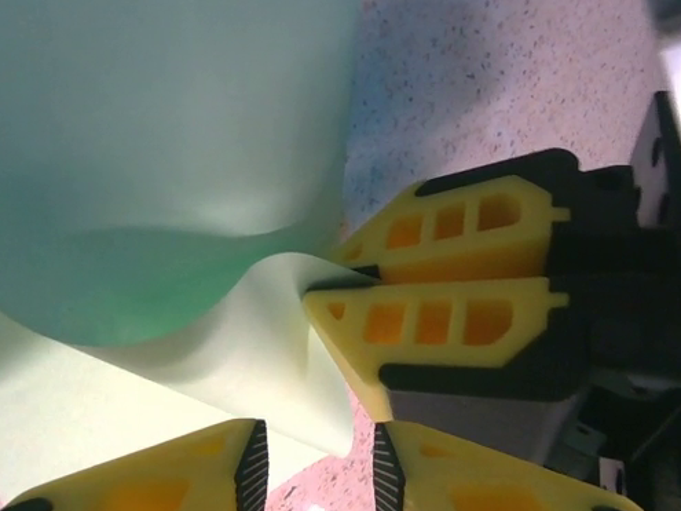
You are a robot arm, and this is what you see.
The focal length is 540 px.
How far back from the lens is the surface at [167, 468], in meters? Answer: approximately 0.070 meters
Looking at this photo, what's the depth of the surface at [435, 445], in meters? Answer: approximately 0.079 meters
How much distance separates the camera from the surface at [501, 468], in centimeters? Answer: approximately 7.2 centimeters
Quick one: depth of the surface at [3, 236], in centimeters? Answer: approximately 8.6 centimeters
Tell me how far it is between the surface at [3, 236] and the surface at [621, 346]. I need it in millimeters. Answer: approximately 105 millimeters
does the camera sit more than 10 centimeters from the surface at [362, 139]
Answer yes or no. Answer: yes
